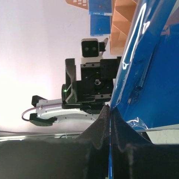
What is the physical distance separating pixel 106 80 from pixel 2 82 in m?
0.91

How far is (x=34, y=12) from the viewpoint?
95.3cm

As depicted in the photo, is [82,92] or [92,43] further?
[92,43]

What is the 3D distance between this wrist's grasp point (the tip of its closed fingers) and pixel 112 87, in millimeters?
229

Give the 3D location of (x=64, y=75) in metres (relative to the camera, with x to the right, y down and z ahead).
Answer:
(-0.152, -0.086, 1.046)

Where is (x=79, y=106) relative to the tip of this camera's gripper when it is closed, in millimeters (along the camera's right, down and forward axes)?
(-48, 35, 341)

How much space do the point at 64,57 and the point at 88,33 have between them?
20.1 centimetres

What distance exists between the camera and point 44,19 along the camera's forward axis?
96.1 centimetres

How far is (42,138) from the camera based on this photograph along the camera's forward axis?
112.9 centimetres

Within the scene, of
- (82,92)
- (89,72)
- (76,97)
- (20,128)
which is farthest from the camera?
(20,128)

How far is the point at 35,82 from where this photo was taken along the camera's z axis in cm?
106.9

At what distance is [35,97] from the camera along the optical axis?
0.61 metres

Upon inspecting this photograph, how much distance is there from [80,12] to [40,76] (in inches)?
18.10

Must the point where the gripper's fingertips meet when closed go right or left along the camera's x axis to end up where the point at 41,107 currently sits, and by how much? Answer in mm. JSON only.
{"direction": "left", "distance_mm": 179}

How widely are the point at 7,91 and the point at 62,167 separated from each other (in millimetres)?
1181

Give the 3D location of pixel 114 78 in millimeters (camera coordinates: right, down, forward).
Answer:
(59, -25, 377)

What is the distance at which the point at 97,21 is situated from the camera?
63.3 centimetres

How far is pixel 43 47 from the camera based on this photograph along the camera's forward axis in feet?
3.30

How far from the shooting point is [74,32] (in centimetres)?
97.2

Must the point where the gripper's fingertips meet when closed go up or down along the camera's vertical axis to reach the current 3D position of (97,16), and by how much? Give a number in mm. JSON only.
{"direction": "up", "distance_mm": 306}

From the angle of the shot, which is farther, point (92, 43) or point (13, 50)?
point (13, 50)

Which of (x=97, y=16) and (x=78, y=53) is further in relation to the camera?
(x=78, y=53)

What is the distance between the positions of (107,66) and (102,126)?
29.4 cm

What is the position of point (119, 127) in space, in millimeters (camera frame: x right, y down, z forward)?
(17, 22, 89)

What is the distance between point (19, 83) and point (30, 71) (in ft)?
0.35

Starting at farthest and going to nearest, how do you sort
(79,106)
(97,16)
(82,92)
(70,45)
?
1. (70,45)
2. (97,16)
3. (79,106)
4. (82,92)

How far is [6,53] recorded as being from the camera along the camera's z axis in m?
1.03
